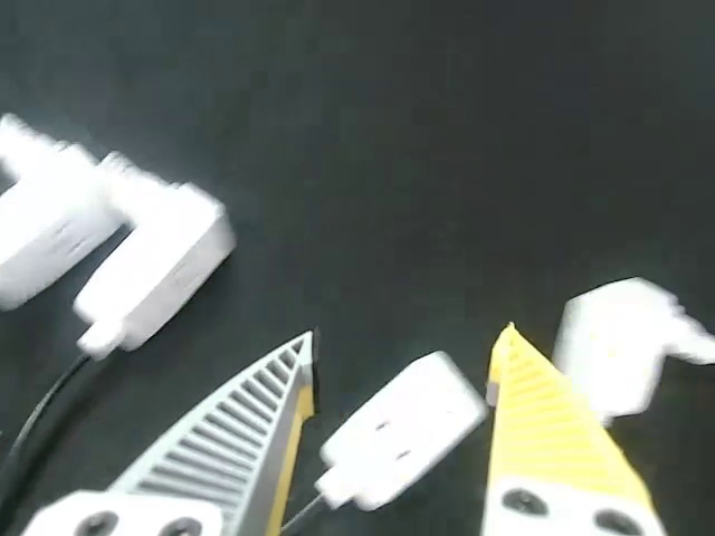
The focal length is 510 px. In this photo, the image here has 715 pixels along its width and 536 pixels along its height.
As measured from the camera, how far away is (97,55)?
9.09 inches

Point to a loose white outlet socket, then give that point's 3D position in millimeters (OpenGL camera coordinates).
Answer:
[402, 429], at (20, -60, -180)

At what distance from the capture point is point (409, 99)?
25.3 centimetres

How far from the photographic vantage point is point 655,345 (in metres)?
0.202

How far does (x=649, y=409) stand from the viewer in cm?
21.9

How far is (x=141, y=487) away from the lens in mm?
81

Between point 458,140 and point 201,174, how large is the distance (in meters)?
0.123

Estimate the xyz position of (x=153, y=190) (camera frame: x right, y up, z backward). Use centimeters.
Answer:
(-7.7, 2.8, -20.4)

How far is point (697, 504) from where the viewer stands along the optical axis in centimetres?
20.9

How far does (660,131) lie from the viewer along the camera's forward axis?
274mm

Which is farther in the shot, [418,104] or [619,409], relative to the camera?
[418,104]

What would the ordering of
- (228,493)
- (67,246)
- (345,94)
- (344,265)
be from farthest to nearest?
1. (345,94)
2. (344,265)
3. (67,246)
4. (228,493)

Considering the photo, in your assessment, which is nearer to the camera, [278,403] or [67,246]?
[278,403]

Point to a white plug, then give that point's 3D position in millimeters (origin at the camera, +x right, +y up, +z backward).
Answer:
(151, 269), at (-67, -3, -175)

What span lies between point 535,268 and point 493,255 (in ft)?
0.068

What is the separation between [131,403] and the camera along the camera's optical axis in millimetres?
186

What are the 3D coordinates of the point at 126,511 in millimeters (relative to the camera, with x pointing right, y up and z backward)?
(-31, -35, -72)

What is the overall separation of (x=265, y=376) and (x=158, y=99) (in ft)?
0.548

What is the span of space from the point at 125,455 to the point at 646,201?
0.260m
